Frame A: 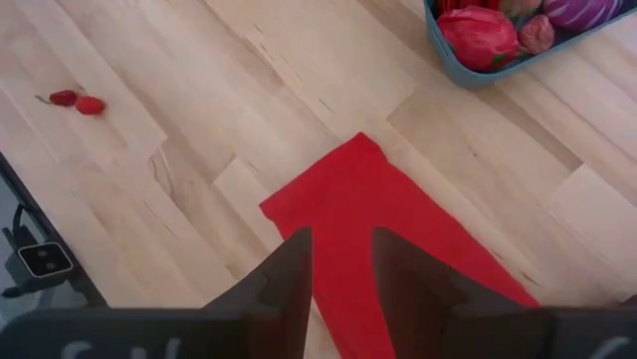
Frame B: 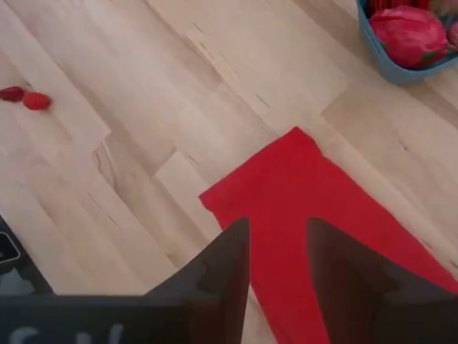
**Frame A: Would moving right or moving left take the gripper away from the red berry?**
right

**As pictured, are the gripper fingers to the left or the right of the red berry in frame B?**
right

